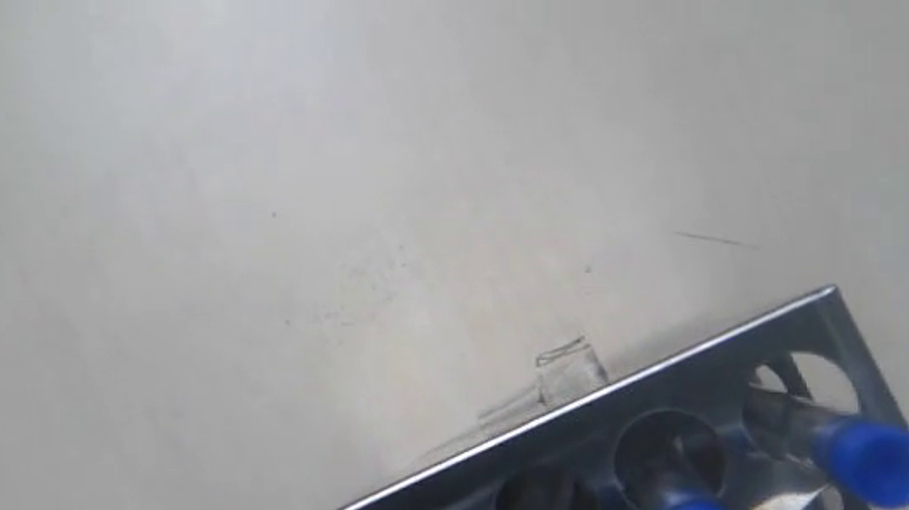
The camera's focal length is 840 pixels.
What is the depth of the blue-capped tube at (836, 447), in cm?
12.7
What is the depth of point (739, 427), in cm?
15.8
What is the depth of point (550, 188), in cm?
24.8
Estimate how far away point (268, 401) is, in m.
0.25
